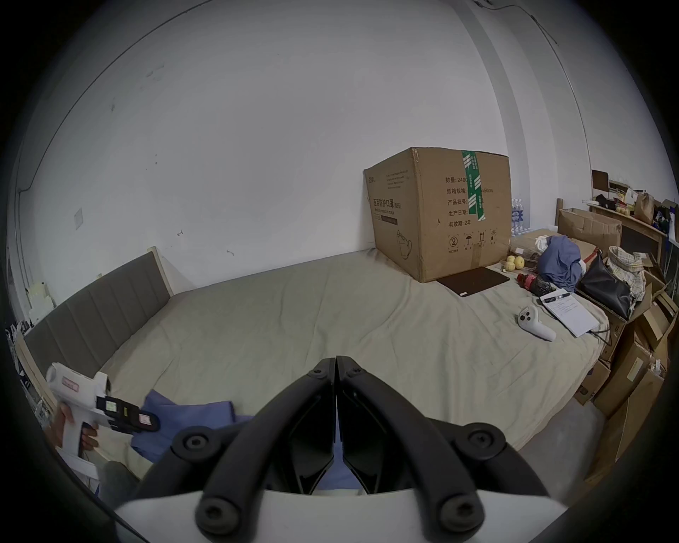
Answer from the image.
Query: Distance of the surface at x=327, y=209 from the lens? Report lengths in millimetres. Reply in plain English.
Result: The surface at x=327, y=209 is at a depth of 1166 mm.
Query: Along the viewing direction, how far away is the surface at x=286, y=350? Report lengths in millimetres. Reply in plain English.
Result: The z-distance from the camera to the surface at x=286, y=350 is 502 mm.
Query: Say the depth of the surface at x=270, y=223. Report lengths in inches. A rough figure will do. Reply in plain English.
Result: The estimated depth of the surface at x=270, y=223 from the camera is 45 in.
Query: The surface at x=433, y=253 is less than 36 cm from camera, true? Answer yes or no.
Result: No.
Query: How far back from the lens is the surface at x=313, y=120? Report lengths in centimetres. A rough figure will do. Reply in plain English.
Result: The depth of the surface at x=313, y=120 is 96 cm.
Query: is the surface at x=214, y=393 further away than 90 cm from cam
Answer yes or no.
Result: No.
